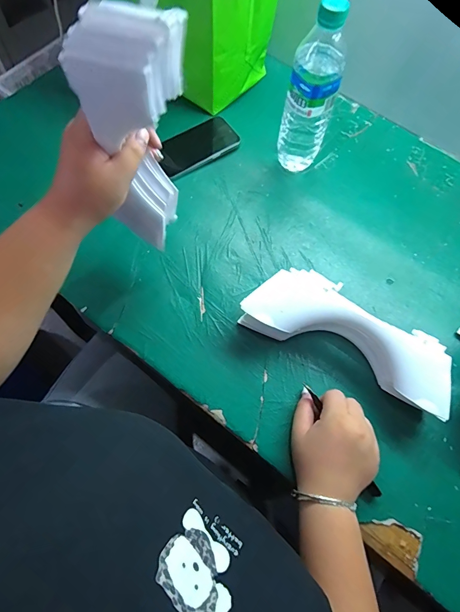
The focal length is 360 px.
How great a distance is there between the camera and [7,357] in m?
0.36

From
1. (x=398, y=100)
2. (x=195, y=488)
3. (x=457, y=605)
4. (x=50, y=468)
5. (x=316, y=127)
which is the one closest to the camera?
(x=50, y=468)

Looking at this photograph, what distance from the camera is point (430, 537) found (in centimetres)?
41.0

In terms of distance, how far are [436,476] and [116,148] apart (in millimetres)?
504

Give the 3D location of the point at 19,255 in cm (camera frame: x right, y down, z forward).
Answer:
(-19.7, -4.7, 33.4)

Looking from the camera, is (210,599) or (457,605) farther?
(457,605)

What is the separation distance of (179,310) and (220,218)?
16.2 cm

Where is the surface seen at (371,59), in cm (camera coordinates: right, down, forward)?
(24.8, -43.4, 64.3)

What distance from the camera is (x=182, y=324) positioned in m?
0.48

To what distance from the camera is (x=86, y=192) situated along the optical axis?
325 mm

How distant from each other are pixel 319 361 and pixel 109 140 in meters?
0.35

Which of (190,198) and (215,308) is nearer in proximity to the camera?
(215,308)

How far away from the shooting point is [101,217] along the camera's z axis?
35.0 centimetres

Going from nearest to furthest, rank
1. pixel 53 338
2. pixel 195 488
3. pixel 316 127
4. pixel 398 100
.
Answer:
pixel 195 488
pixel 316 127
pixel 398 100
pixel 53 338

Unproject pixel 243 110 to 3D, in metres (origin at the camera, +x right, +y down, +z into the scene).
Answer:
(0.024, -0.352, 0.652)

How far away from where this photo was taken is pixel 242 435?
0.44m

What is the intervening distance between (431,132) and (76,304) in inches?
25.63

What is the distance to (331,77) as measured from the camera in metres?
0.46

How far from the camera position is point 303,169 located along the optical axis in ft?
1.99

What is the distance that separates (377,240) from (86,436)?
0.49 meters

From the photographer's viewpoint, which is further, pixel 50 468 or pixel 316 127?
pixel 316 127

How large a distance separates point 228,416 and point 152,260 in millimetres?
240

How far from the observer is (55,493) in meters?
0.20
